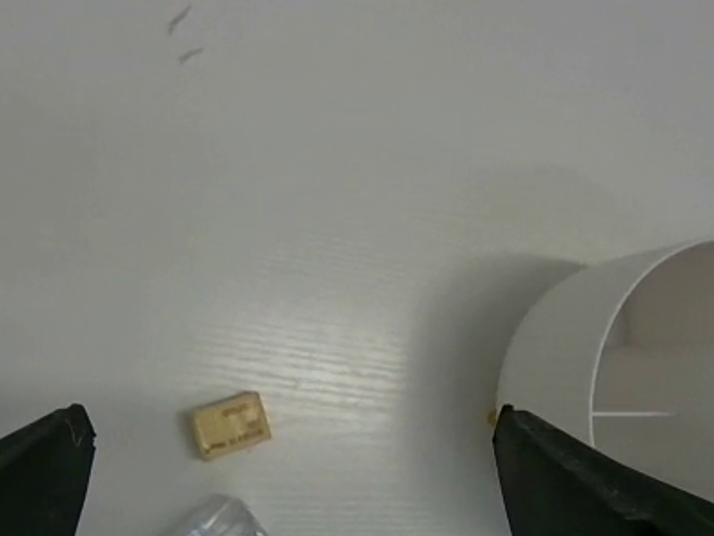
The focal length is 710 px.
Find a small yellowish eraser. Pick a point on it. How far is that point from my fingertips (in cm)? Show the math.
Where the fingertips would meet: pixel (290, 425), depth ≈ 14.9 cm
Small yellowish eraser: pixel (229, 426), depth ≈ 31.5 cm
Forward = object depth - fingertip depth = 31.5 - 14.9 = 16.6 cm
Right of the fingertips ≈ -3.4 cm
Down from the fingertips ≈ 2.1 cm
Distance = √(forward² + right² + down²) = √(16.6² + (-3.4)² + 2.1²) = 17.1 cm
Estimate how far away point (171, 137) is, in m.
0.323
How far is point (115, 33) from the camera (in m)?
0.319
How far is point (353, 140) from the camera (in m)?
0.348
